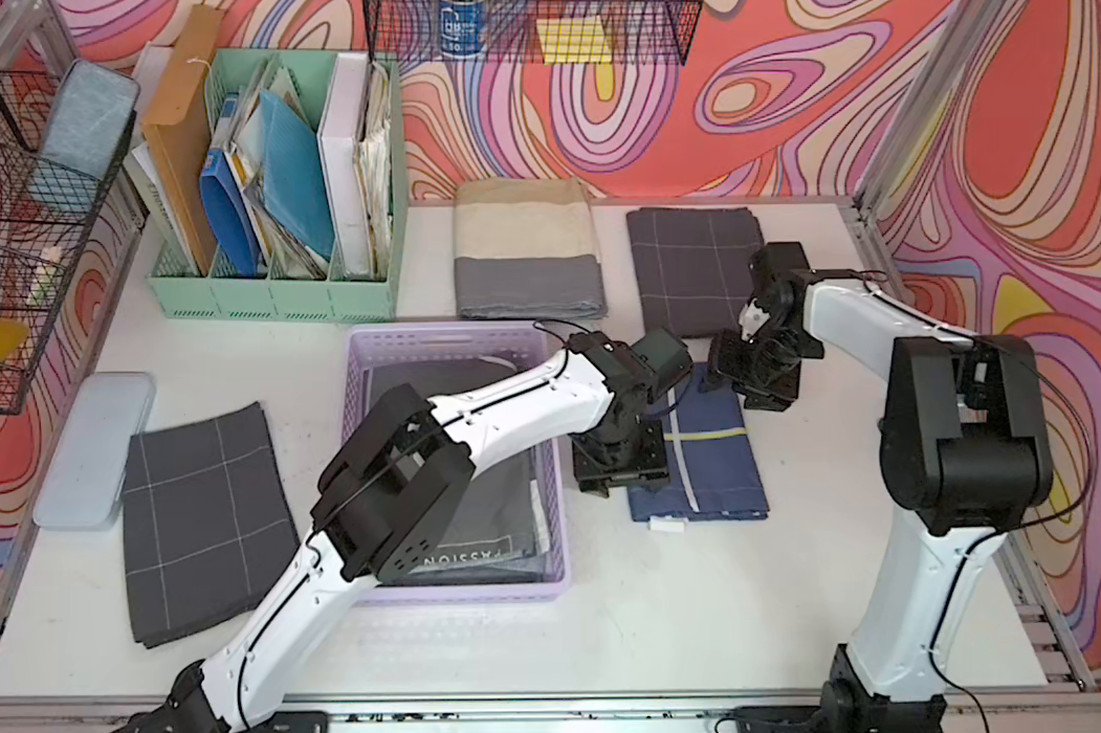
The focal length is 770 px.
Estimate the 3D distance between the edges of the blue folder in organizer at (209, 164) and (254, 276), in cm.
18.7
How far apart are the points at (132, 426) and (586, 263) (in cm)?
65.4
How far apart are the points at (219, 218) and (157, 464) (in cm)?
31.9
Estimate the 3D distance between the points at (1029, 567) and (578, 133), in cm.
79.9
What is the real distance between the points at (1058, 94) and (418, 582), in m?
0.904
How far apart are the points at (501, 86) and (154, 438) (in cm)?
66.6
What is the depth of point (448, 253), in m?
1.165
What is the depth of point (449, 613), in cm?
84.2
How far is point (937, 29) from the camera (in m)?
1.041
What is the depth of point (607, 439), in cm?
78.9
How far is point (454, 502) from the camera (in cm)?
55.6
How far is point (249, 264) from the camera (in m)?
1.074
